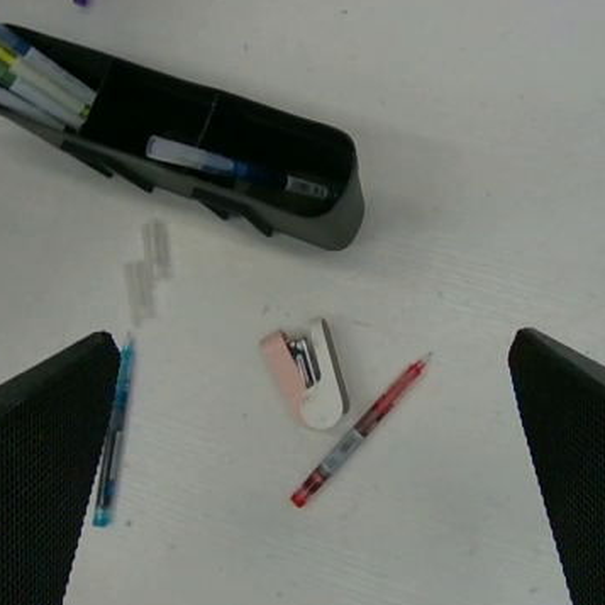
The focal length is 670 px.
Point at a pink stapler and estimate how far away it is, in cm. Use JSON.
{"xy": [304, 368], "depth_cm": 40.1}
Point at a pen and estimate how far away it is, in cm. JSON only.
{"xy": [338, 456], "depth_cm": 40.4}
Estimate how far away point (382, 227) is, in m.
0.433
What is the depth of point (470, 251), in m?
0.422
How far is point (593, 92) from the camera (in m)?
0.428
